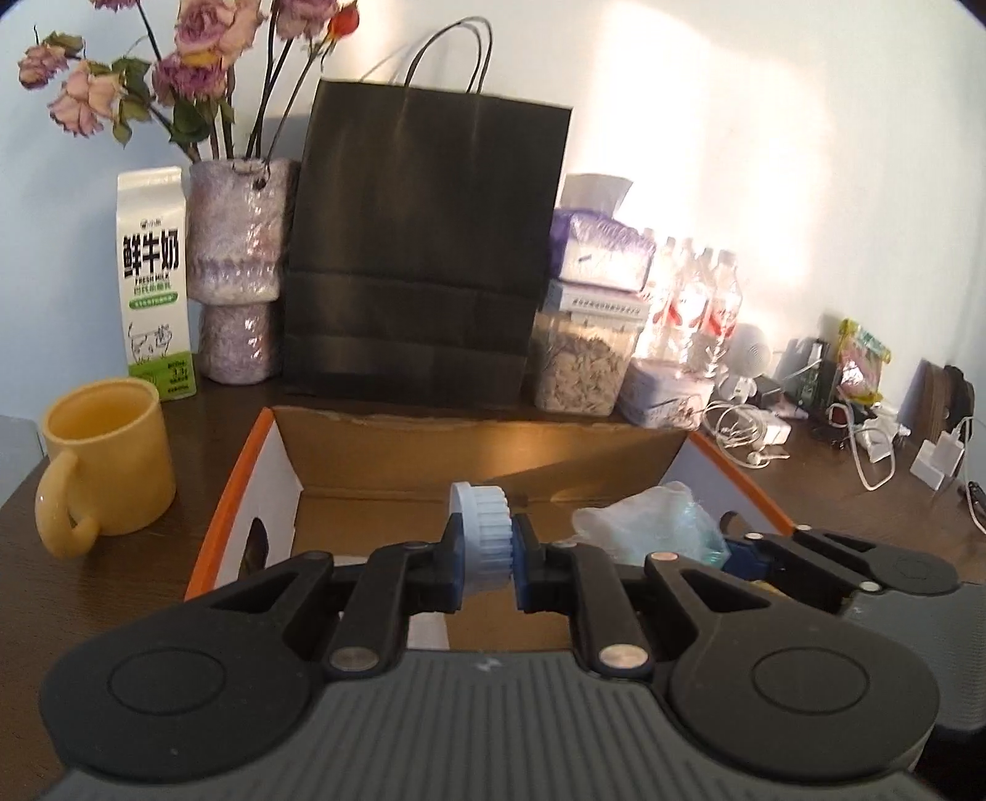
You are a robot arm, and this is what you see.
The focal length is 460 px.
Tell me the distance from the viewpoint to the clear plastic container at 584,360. 49.0 centimetres
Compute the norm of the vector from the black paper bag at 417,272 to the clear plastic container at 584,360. 19.9 centimetres
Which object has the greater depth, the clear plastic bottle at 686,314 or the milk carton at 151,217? the clear plastic bottle
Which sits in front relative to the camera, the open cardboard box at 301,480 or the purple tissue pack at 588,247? the open cardboard box
